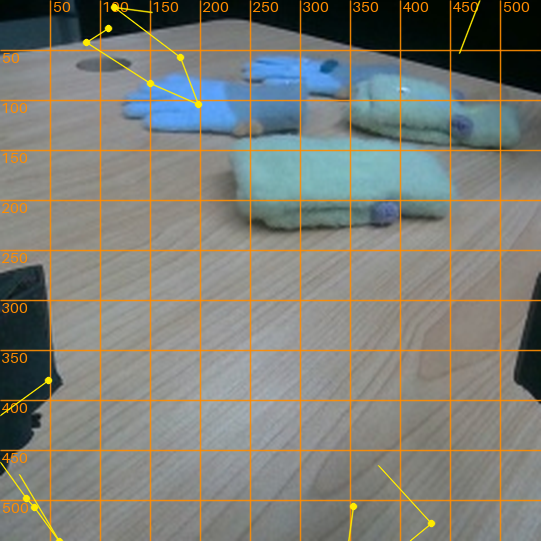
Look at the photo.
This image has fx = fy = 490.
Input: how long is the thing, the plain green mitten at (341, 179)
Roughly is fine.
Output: ~107 mm.
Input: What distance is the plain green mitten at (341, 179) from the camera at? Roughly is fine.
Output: ~239 mm.
